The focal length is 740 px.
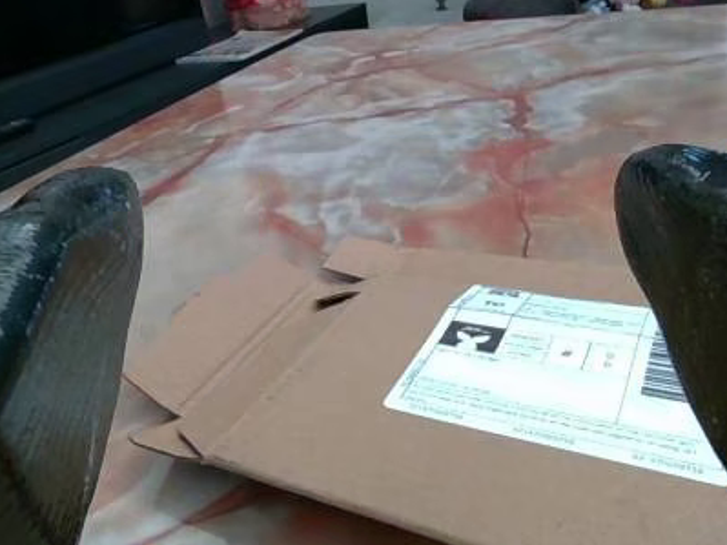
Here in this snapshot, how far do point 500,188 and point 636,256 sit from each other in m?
0.327

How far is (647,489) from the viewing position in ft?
0.654

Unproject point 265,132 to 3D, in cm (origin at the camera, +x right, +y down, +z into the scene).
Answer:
(-8.0, -11.3, 58.7)

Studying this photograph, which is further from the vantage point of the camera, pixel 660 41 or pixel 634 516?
pixel 660 41

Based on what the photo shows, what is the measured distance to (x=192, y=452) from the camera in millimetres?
237

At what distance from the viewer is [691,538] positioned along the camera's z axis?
185 mm

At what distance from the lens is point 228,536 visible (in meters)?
0.224

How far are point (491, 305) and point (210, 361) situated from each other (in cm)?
11.3

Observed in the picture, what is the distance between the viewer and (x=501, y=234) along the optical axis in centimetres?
37.2

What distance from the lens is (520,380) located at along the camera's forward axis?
0.248m

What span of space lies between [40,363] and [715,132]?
466 mm

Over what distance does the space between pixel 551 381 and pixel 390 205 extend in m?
0.197

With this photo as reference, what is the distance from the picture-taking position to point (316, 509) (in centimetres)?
23.0

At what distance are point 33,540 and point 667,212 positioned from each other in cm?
7.6

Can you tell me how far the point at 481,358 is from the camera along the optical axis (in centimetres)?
26.2

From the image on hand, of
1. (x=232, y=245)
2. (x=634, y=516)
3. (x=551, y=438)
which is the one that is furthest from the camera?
(x=232, y=245)

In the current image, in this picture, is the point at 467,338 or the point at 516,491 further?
the point at 467,338

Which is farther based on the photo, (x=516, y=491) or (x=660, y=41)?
(x=660, y=41)

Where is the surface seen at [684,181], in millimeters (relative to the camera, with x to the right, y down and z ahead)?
(36, -10, 86)

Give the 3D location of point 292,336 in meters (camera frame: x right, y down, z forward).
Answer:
(-0.030, 0.026, 0.301)

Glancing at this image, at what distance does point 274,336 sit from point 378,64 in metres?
0.485

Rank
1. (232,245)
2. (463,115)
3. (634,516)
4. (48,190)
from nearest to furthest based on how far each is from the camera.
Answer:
(48,190) → (634,516) → (232,245) → (463,115)

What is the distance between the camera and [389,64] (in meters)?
0.723
